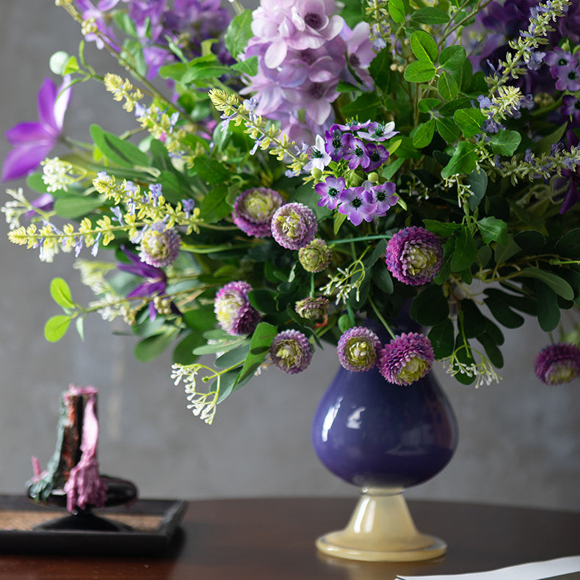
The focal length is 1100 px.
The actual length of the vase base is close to 12.4 centimetres.
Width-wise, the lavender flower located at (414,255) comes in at 5.0 centimetres.
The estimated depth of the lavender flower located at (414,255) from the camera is 92.7 centimetres.
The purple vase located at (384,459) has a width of 12.8 centimetres.
